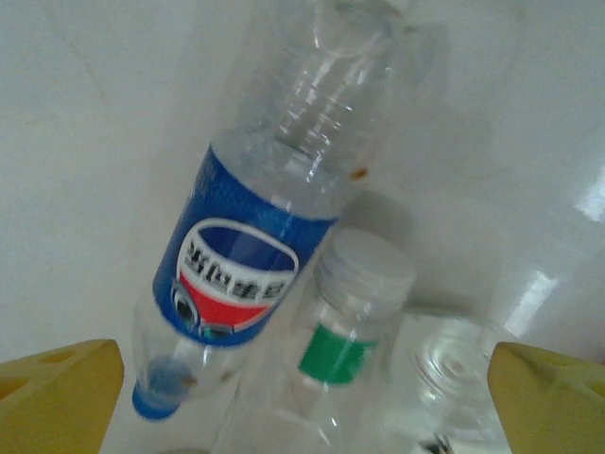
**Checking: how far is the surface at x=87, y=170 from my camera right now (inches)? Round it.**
Looks like 8 in.

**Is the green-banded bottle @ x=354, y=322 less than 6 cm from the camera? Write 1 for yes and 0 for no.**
0

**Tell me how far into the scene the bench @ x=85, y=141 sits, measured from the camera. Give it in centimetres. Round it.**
Somewhere near 20 cm.

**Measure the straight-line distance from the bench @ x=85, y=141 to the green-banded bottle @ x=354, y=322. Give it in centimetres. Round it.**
I get 17 cm.

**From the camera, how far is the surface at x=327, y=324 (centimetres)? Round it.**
It's 16 cm away.

